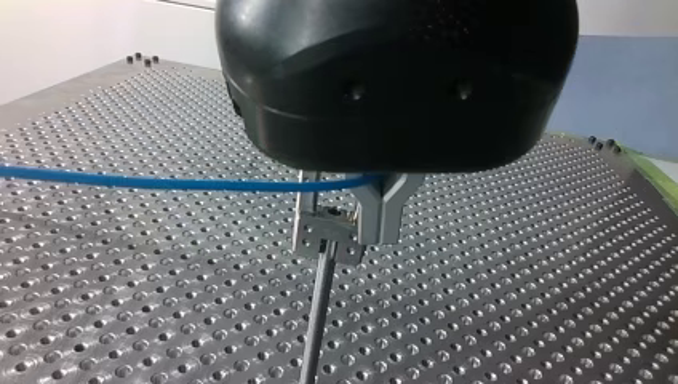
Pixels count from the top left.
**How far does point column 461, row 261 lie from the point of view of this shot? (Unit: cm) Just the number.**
41.7

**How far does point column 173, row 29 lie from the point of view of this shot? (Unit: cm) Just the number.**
127.6

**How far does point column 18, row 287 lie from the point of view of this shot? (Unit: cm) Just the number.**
30.9

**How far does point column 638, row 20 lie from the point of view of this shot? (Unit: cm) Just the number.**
115.4

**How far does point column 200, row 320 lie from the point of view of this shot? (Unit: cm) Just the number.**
30.8

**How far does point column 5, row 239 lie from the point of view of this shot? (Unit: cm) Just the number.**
35.0

